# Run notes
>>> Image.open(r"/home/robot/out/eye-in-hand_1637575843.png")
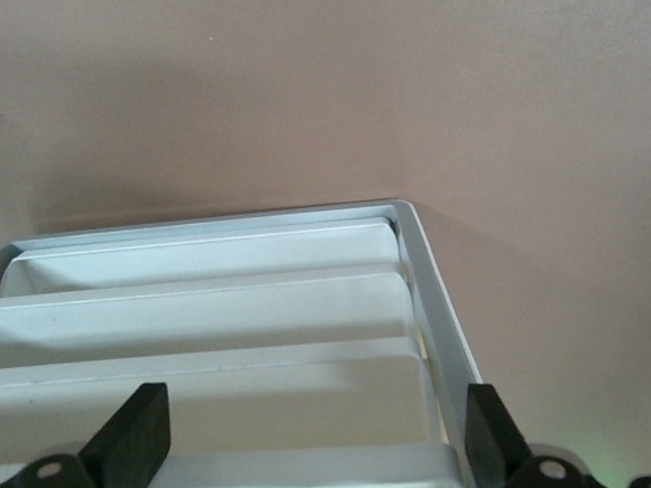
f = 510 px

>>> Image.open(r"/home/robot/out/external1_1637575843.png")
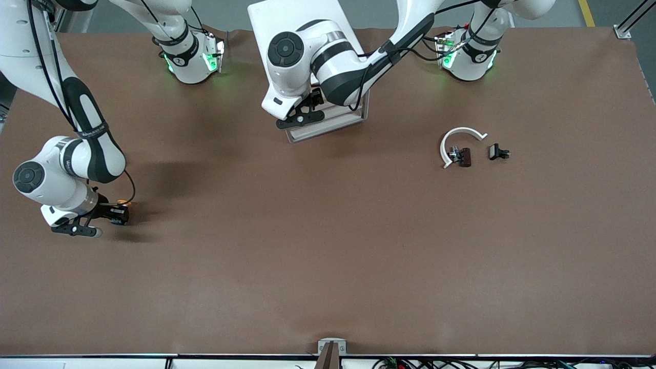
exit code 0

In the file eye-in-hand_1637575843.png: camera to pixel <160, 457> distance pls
Roughly 0.149 m
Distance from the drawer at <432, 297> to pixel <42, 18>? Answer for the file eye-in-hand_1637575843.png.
Roughly 0.281 m
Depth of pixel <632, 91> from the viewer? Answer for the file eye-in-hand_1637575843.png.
Roughly 0.299 m
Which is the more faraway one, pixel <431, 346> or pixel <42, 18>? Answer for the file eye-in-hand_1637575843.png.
Pixel <42, 18>
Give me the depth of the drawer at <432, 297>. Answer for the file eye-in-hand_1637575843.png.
Roughly 0.215 m
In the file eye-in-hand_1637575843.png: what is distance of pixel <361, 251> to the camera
Roughly 0.327 m
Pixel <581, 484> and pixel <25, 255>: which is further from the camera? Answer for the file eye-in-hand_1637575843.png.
Pixel <25, 255>
